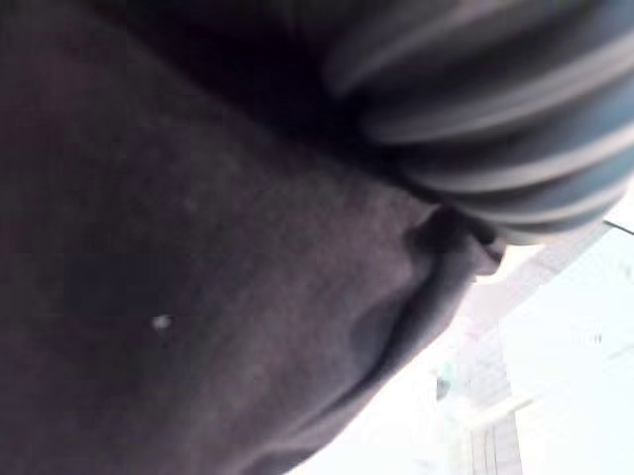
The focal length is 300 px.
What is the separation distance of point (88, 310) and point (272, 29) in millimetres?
64

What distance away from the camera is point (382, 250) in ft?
0.236

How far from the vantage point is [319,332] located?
0.068 meters

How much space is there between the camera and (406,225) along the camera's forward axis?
0.074 meters

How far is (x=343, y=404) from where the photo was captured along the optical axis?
73 mm

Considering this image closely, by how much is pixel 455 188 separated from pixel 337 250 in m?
0.028

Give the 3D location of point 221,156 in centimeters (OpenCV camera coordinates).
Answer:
(-2.2, -1.9, 6.3)

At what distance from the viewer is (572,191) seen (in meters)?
0.054

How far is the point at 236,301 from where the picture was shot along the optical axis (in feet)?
0.203

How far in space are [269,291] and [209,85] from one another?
4.4 cm

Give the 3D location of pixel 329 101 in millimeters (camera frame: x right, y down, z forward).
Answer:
(1, -31, 64)

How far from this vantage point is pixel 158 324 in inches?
2.34

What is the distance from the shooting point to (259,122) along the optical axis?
6.5 centimetres

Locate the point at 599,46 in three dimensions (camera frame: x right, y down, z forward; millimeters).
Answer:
(34, -25, 36)

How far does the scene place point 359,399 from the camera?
0.244ft

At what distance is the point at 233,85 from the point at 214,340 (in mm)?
53
